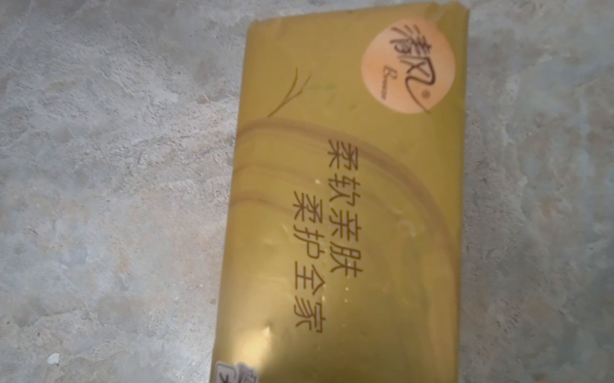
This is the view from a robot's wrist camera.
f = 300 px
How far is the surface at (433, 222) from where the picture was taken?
About 98mm.
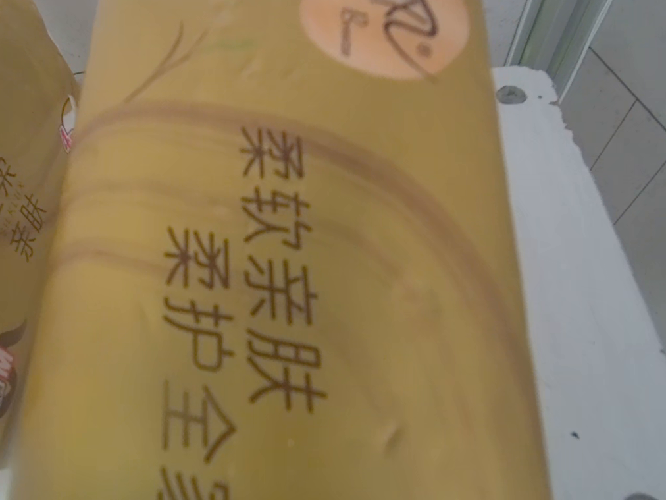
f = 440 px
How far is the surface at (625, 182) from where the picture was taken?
About 310mm.
